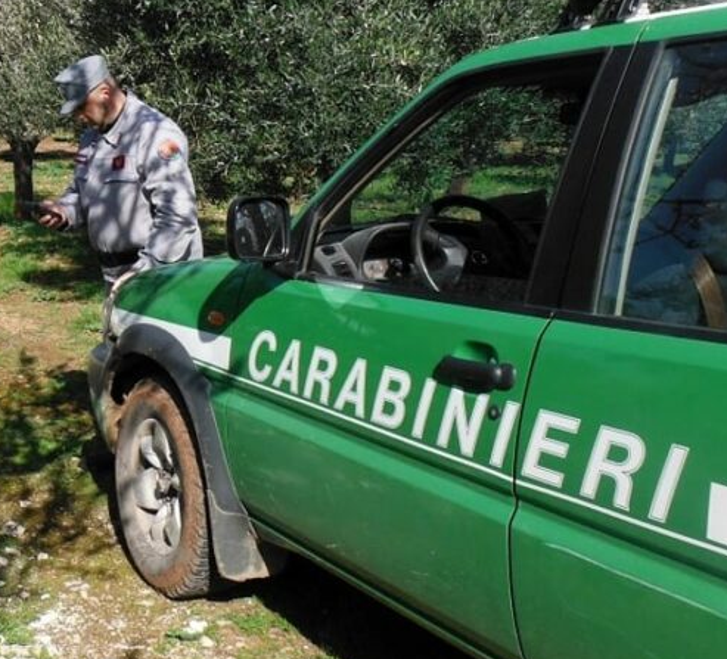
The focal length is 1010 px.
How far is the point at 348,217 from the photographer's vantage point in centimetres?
330

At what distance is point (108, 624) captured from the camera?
12.1 ft

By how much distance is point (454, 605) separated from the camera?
256cm

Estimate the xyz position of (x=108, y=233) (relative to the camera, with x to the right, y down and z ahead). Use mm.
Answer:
(-1259, -472, 4913)

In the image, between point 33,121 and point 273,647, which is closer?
point 273,647

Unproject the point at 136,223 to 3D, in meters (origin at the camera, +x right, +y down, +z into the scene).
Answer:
(-1.11, -0.52, 4.88)

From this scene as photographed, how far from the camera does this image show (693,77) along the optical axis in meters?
2.25

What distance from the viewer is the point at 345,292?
2895mm

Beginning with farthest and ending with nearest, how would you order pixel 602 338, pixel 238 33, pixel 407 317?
pixel 238 33 → pixel 407 317 → pixel 602 338

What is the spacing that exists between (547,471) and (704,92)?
907mm

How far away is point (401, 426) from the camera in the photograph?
2.61 metres

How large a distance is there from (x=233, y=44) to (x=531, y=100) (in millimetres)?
5873

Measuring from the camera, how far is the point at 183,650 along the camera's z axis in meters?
3.56

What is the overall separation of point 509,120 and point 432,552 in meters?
1.25

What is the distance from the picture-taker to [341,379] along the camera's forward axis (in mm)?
2820

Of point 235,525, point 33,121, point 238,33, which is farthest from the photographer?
point 33,121

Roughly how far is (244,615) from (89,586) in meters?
0.64

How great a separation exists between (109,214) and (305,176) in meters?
3.79

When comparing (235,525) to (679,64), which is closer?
(679,64)

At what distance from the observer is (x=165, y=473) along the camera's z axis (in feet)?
12.7

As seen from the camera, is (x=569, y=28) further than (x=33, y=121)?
No

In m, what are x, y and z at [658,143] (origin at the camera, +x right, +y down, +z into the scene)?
(0.66, -0.42, 2.29)

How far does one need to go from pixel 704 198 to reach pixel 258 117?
6.21 metres
